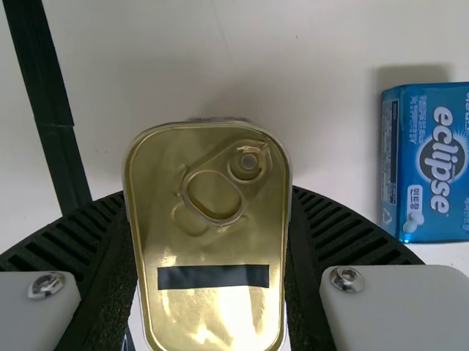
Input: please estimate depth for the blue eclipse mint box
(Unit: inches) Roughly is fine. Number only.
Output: 5
